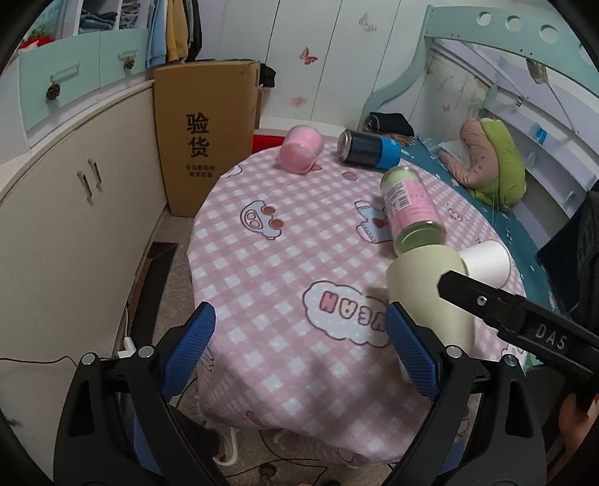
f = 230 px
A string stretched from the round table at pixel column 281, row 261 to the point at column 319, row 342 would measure 0.090 m.
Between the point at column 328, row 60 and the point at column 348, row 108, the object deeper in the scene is the point at column 348, row 108.
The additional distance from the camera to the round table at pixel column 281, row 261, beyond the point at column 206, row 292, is 0.041 m.
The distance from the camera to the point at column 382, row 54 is 1.155 m.
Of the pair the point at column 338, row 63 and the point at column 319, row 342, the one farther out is the point at column 338, row 63.
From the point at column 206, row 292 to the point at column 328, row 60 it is 1.657 m.
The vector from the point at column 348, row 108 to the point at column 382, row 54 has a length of 0.524 m.
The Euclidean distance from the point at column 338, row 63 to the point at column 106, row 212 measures 1.599 m.
